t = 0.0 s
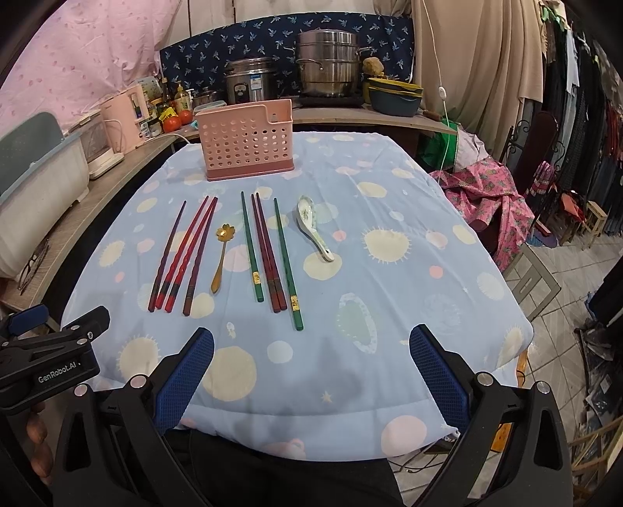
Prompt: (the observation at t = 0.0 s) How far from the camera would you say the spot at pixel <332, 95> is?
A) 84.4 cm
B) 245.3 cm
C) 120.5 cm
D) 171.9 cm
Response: A)

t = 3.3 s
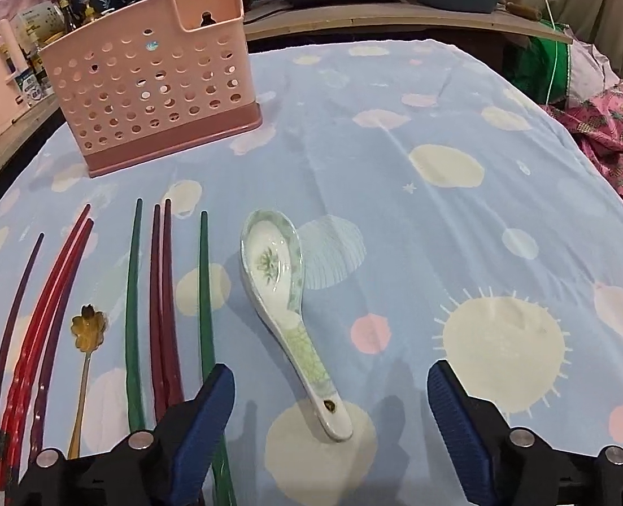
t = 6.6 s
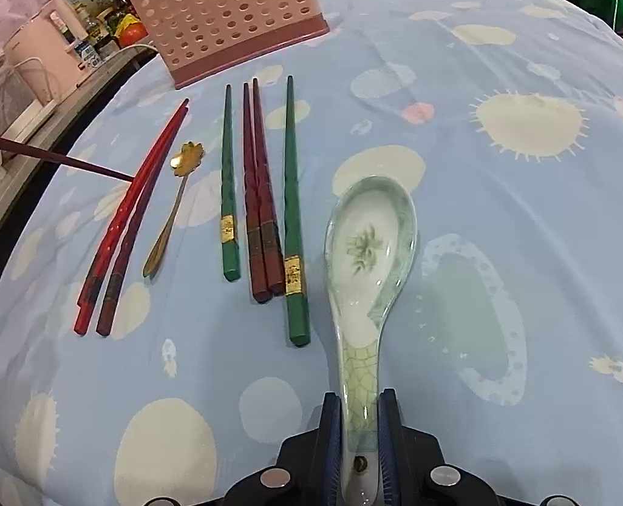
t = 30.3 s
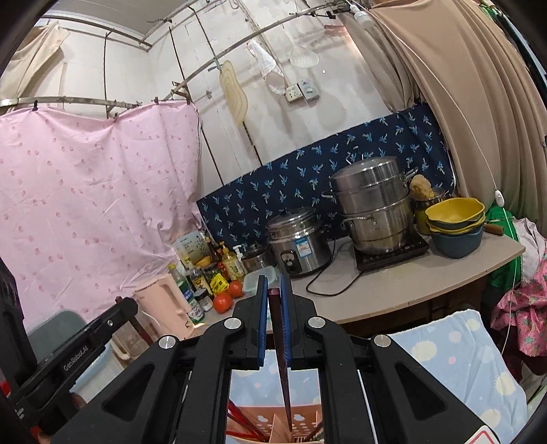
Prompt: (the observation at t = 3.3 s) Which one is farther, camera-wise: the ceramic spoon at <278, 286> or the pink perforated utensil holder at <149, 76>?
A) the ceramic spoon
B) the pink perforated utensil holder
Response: B)

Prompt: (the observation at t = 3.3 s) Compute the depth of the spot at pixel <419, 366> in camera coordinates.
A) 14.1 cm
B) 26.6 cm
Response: A)

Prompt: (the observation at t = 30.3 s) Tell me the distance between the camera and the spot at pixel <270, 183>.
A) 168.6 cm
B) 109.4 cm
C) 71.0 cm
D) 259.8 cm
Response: B)

